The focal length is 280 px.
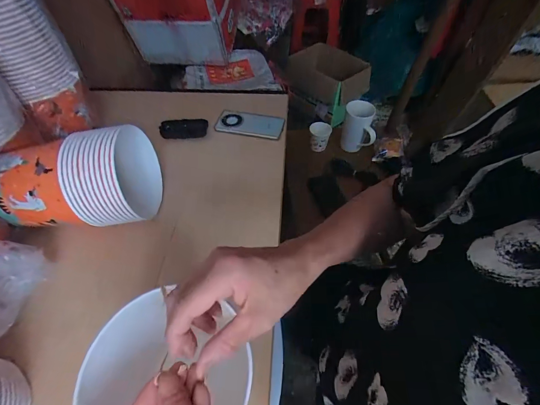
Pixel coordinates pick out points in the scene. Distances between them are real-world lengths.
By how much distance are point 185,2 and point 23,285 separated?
91.1cm

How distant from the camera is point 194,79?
1.13m

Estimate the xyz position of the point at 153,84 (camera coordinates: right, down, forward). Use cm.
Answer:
(-48.4, -48.7, 116.7)

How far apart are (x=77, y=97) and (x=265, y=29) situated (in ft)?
3.19

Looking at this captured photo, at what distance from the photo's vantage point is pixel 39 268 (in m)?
0.43

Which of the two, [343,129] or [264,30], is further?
[264,30]

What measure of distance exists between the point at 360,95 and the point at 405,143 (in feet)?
3.14

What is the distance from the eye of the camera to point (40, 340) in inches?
16.27

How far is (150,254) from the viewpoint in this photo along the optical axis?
1.691ft

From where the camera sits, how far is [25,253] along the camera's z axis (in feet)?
1.40

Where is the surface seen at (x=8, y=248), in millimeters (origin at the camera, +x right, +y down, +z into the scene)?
(-392, 68, 422)

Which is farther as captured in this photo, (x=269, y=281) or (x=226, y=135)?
(x=226, y=135)

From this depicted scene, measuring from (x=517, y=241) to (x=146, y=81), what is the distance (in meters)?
1.29

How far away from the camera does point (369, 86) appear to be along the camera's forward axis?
1.72 meters

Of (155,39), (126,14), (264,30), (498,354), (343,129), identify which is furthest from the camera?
(264,30)

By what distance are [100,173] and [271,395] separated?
407 millimetres

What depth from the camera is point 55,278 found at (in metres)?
0.45

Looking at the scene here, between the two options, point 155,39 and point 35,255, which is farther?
point 155,39

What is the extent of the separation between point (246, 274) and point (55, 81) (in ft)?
1.93

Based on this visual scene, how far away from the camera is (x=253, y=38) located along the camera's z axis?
4.156 ft

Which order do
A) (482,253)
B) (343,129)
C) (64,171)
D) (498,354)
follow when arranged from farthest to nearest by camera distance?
(343,129) → (64,171) → (482,253) → (498,354)

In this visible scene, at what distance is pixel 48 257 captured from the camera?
451 millimetres

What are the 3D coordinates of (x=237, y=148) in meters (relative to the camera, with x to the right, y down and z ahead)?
(-0.079, -0.131, 0.680)
